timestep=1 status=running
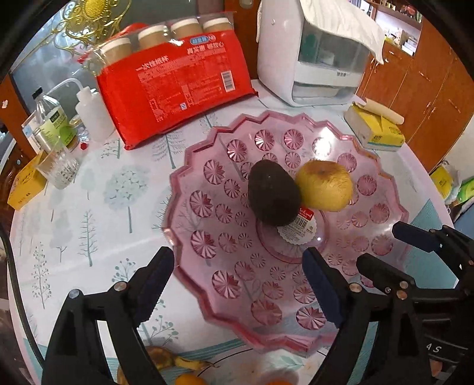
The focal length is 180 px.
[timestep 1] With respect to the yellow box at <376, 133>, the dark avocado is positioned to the left in the frame.
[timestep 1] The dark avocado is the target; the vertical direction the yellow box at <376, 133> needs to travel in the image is down.
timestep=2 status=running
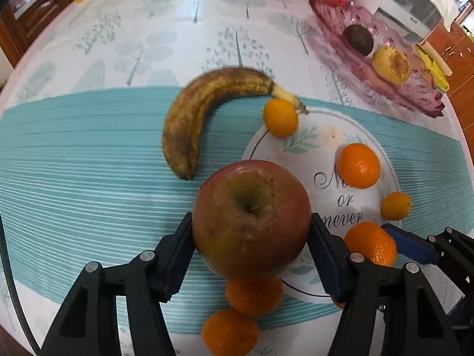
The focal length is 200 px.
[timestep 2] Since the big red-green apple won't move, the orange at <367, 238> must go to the left in the image to meet it.
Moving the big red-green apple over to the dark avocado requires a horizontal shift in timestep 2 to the right.
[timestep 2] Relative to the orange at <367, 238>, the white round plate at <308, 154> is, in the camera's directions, 0.02 m to the left, 0.06 m up and 0.08 m forward.
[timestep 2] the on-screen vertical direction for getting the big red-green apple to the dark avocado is up
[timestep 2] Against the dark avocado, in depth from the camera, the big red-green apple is closer.
